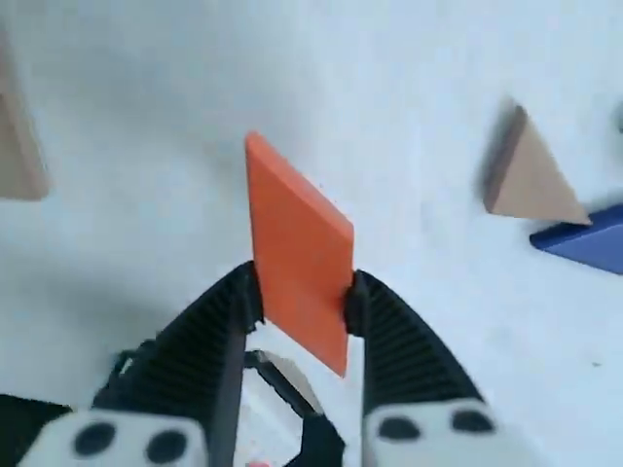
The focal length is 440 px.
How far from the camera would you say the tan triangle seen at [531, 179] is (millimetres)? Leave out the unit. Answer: 135
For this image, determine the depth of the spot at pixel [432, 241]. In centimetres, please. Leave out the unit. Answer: 15.9
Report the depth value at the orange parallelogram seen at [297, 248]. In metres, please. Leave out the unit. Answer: 0.113
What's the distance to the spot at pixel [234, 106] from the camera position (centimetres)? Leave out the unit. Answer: 14.1
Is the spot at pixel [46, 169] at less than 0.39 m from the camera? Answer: yep
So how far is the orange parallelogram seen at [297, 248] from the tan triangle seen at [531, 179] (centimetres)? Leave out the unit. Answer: 7.7
